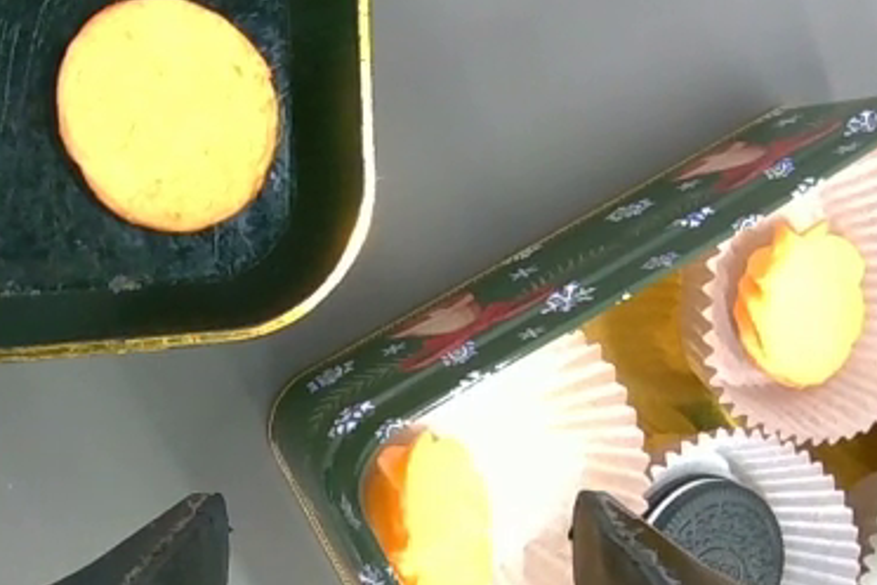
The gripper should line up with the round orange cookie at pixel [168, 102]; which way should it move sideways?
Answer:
left
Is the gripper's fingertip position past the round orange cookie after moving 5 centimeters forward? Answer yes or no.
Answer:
No.
